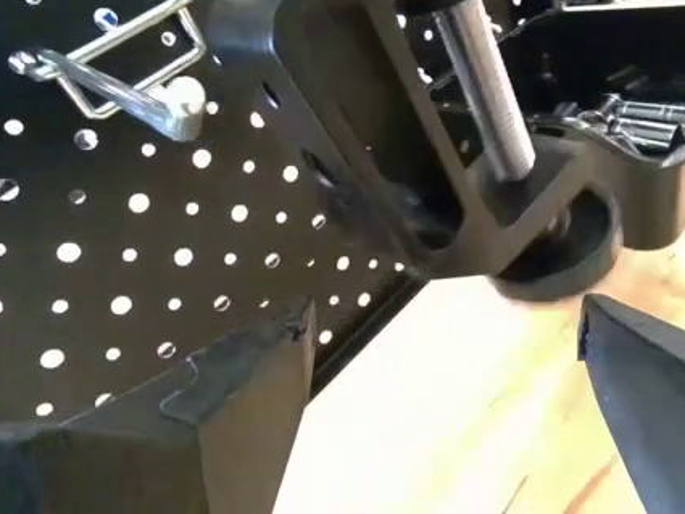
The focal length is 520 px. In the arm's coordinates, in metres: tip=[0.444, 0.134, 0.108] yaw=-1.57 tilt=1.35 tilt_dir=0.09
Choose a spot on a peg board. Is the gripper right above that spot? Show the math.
Peg board: pixel (99, 240)
Where the gripper would land: below the image
Offset right in the image ≈ -0.109 m
Offset up in the image ≈ 0.055 m
Image right, in the arm's axes = (cos(yaw), sin(yaw)) = (cos(-1.57), sin(-1.57)) = (0.001, -1.000)
Image up, in the arm's axes = (-sin(yaw), cos(yaw)) = (1.000, 0.001)
Move = offset right × image right + offset up × image up = -0.109 × (0.001, -1.000) + 0.055 × (1.000, 0.001) = (0.055, 0.109) m
Goal = tip + move = (0.444, 0.134) + (0.055, 0.109) = (0.499, 0.243) m
Length of the move = √(0.055² + 0.109²) = 0.122 m
Lined up (within 0.02 m)? 0.122 ≥ 0.02, so no
